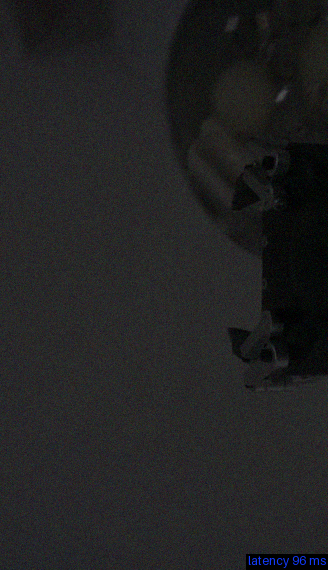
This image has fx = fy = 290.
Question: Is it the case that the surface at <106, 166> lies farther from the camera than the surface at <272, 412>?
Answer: Yes.

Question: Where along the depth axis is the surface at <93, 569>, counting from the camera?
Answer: I'd say 429 millimeters.

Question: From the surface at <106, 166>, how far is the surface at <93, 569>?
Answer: approx 683 millimeters

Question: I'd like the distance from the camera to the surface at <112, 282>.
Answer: I'd say 554 millimeters.

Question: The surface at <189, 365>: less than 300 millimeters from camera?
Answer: No.

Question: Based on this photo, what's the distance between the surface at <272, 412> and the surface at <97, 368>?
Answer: The distance is about 308 millimeters.

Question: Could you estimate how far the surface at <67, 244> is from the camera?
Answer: It's about 574 millimeters away.

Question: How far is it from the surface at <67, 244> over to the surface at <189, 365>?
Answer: About 327 millimeters.

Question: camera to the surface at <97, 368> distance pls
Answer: Around 509 millimeters.

